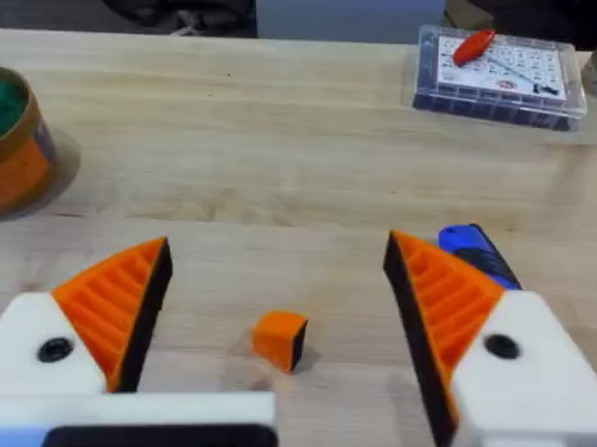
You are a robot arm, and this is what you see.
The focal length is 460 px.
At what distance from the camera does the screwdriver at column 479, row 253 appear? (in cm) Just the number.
43

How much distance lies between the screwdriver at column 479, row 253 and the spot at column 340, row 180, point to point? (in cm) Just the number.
16

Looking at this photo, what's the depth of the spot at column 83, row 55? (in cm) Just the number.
62

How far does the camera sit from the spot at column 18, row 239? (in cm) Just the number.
45

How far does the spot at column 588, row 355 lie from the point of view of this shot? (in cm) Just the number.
42

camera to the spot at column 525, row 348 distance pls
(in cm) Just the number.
12

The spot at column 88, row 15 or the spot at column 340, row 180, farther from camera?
spot at column 88, row 15

